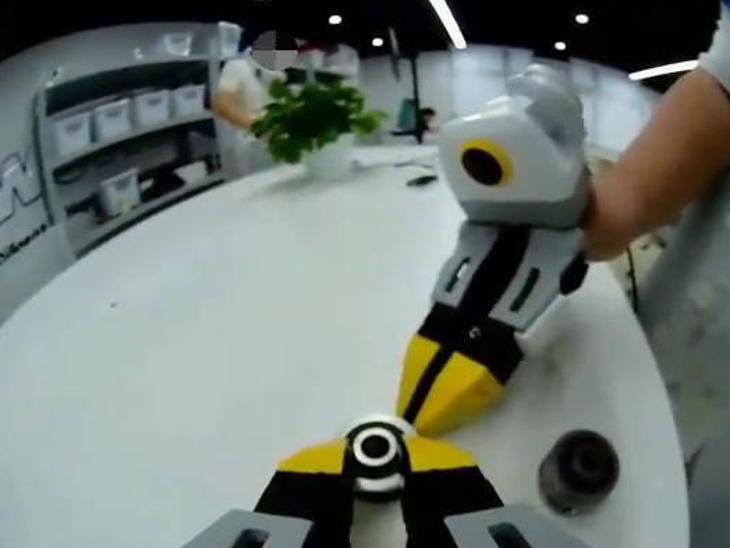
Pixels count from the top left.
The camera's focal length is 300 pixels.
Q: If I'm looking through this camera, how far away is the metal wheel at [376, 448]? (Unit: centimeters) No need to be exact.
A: It's roughly 12 cm from the lens.
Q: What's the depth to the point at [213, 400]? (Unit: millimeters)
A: Roughly 162 mm.
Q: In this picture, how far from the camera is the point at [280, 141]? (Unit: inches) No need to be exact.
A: 27 in or so.
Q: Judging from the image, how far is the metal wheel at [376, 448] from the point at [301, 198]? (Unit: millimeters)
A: Somewhere around 579 mm.
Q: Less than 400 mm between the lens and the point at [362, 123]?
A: No
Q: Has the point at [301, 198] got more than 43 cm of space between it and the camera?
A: Yes
